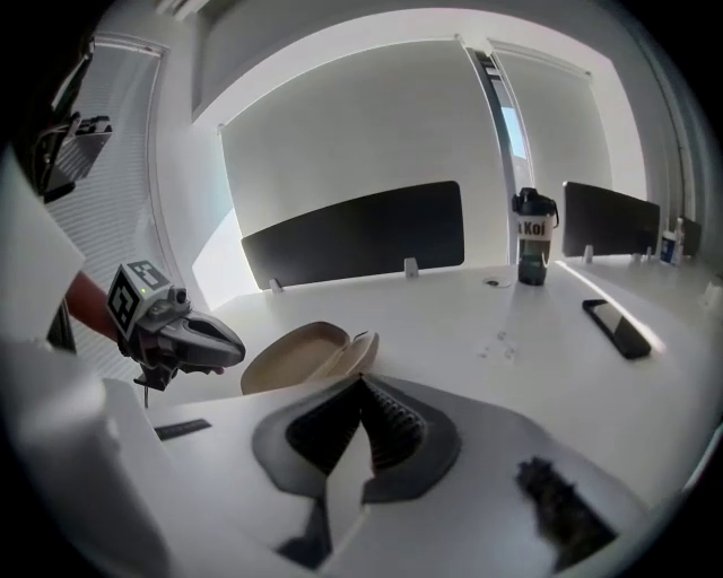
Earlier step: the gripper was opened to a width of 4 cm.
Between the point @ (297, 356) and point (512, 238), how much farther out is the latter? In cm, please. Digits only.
29.4

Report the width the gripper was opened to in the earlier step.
4 cm

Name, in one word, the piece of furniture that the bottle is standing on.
Desk

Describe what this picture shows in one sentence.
A fisheye view from a gripper shows a white desk with an open tan case, a drink bottle and a phone, while another hand-held gripper with black-and-white markers reaches in from the left.

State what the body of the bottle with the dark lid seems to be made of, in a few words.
Translucent plastic

